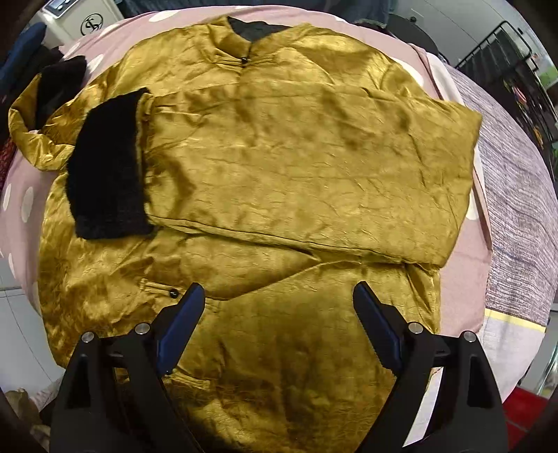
Euclidean point x=131, y=103–the gold satin jacket at x=279, y=157 (inches): 6.6
measured depth of the gold satin jacket at x=279, y=157 (inches): 6.9
distance between point x=271, y=163 and point x=223, y=356 (inches): 7.2
true distance point x=425, y=236 to point x=188, y=87 (inches): 11.7
range point x=444, y=225 to point x=323, y=317 (inches): 5.5
sensor-to-point x=131, y=103 distance (inches): 6.0
sensor-to-point x=223, y=356 distance (inches): 6.7
